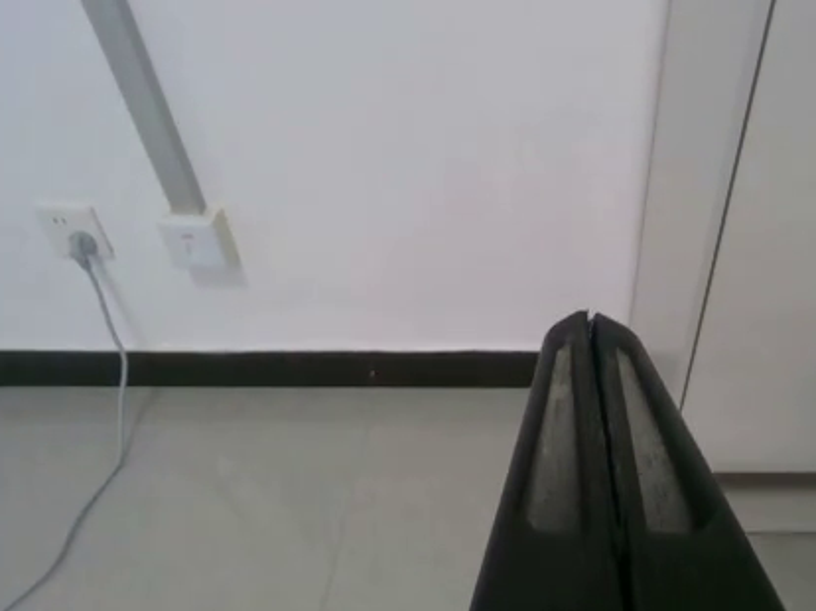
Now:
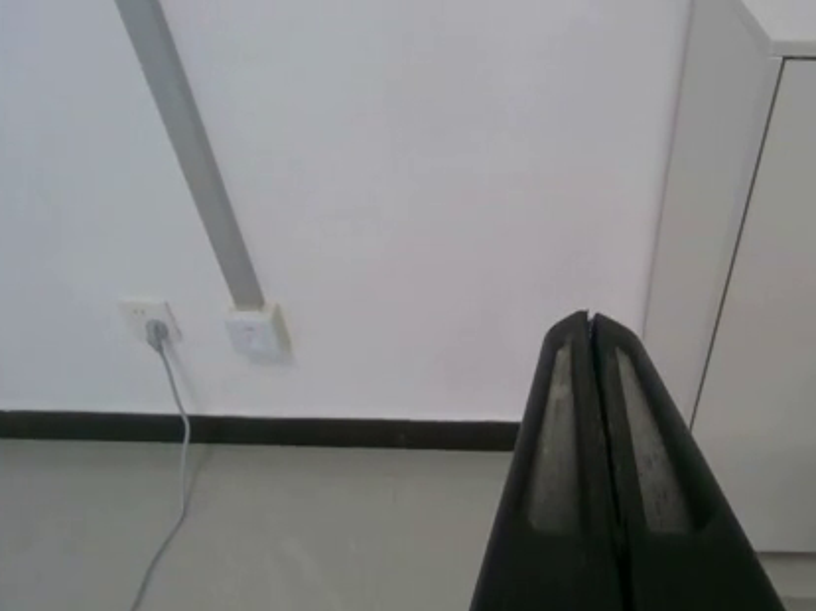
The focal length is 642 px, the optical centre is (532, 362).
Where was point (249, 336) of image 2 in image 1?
[188, 245]
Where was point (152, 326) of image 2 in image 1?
[77, 238]
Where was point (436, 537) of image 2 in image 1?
[410, 479]
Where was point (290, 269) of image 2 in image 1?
[232, 161]
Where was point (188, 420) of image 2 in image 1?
[126, 357]
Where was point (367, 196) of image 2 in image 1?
[317, 63]
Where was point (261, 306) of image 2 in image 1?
[201, 210]
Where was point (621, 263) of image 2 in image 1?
[613, 146]
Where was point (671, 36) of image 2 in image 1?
out of view
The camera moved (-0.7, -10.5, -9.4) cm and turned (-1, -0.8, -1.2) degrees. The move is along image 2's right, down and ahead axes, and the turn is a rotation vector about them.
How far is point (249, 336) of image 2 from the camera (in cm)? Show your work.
In image 1: (188, 245)
Lens distortion: small
Without the rotation = (188, 245) rotated by (1, 0.8, 1.2) degrees = (201, 227)
Shift in y = 227 − 336 = -109 px
Pixels from centre = 227 − 362 = -135 px
Depth = (focal length × move down − pixels from centre × move ahead) ÷ shift = (642 × (-10.5) − (-135) × (-9.4)) ÷ (-109) = (-6741 − 1269) ÷ (-109) = -8010 ÷ (-109) = 73.5 cm
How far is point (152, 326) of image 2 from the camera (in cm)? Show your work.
In image 1: (77, 238)
Lens distortion: small
Without the rotation = (77, 238) rotated by (1, 0.8, 1.2) degrees = (91, 218)
Shift in y = 218 − 326 = -108 px
Pixels from centre = 218 − 362 = -144 px
Depth = (focal length × move down − pixels from centre × move ahead) ÷ shift = (642 × (-10.5) − (-144) × (-9.4)) ÷ (-108) = (-6741 − 1353.6) ÷ (-108) = -8094.6 ÷ (-108) = 75.0 cm
